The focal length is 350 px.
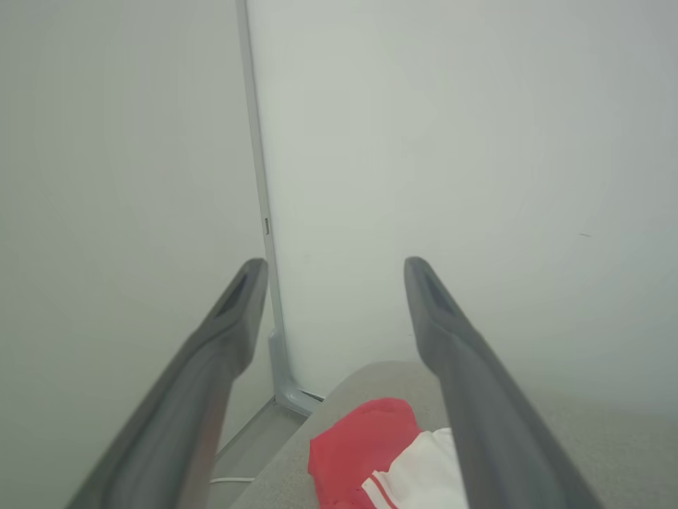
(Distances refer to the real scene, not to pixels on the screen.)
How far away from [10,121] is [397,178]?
0.55 metres

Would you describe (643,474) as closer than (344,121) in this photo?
Yes

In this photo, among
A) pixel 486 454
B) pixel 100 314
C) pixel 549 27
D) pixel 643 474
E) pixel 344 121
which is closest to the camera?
pixel 486 454

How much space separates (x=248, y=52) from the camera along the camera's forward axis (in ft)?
2.27

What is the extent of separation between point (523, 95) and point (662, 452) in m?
0.46

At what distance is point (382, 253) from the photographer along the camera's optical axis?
2.253ft

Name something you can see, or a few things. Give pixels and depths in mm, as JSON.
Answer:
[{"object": "grey post", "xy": [284, 386], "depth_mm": 936}, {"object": "garment", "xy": [357, 446], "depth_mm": 316}, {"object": "pale wall", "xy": [533, 177], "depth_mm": 511}]

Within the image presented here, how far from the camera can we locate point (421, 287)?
90mm

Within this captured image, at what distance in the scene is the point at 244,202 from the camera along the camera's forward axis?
73.9cm

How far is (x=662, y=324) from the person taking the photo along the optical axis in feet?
1.56

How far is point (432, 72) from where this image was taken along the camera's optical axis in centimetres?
54.2

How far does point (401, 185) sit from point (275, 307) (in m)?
0.45

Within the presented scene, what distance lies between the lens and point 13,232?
42.0cm

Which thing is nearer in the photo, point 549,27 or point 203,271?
point 549,27

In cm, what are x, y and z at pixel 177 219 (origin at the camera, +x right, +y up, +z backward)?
(-28.7, 6.2, -61.3)

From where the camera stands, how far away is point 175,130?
1.924ft

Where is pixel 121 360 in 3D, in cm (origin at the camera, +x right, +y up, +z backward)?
(-35.0, -17.1, -55.6)

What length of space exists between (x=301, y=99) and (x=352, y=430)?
1.966 ft
